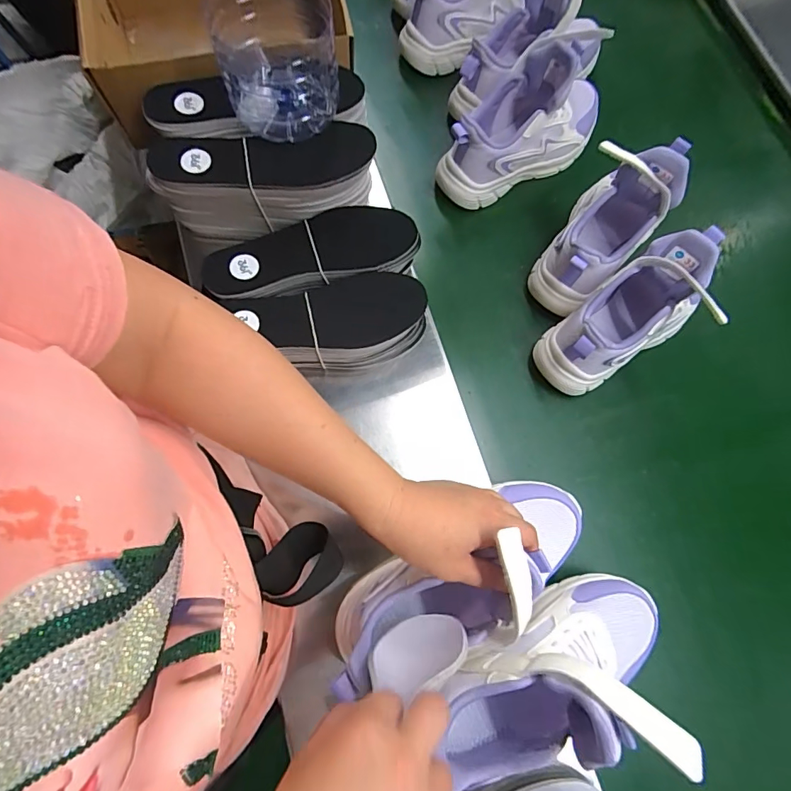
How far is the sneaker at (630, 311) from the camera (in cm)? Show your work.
Opposite edges: (531, 356), (717, 262)
Real size across the line of sight ~ 21.0 cm
Apparent size = sqrt((717 - 531)**2 + (356 - 262)**2) = 208 px
Focal length ~ 460 px
Depth = focal length * real size / apparent size = 460 * 21.0 / 208 = 46.4 cm
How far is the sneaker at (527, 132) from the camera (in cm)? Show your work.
Opposite edges: (441, 191), (585, 47)
Real size across the line of sight ~ 23.3 cm
Apparent size = sqrt((585 - 441)**2 + (191 - 47)**2) = 204 px
Depth = focal length * real size / apparent size = 460 * 23.3 / 204 = 52.5 cm
